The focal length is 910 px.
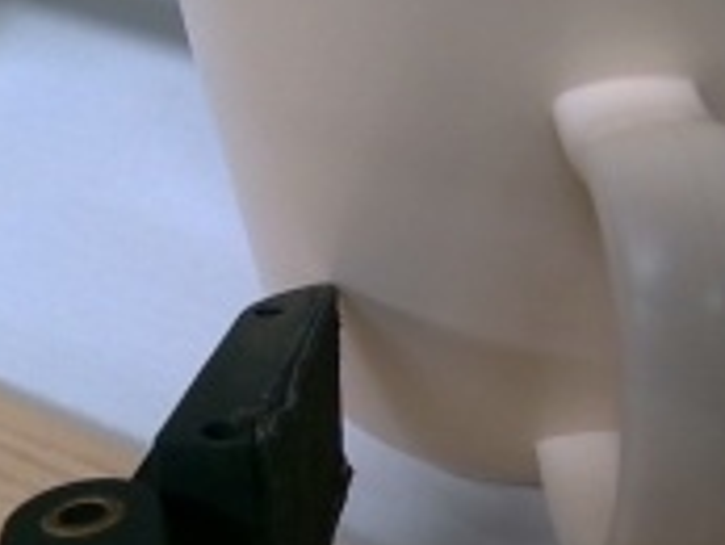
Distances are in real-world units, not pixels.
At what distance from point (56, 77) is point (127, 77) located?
0.051 ft

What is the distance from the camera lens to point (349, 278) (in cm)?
9.6

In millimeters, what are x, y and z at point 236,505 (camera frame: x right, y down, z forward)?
(-10, 18, 71)

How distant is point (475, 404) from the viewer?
10.2cm

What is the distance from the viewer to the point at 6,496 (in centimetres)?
16.0

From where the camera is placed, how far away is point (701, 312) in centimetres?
5.7

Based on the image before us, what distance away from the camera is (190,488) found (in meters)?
0.07

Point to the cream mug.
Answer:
(525,98)

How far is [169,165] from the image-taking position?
0.18 m

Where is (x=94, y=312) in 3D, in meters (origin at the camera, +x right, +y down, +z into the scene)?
(-0.045, 0.007, 0.162)

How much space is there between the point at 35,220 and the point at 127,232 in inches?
0.74

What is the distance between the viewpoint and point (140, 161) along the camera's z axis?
0.18m

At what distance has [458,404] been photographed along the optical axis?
0.339 ft

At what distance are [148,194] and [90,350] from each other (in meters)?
0.04
